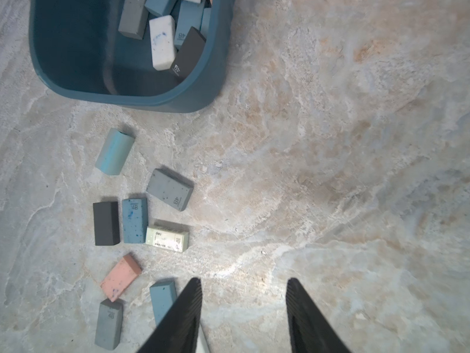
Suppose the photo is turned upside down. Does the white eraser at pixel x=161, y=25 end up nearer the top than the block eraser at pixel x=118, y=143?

no

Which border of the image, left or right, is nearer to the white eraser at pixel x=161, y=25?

left

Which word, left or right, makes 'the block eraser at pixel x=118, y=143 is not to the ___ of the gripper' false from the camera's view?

left

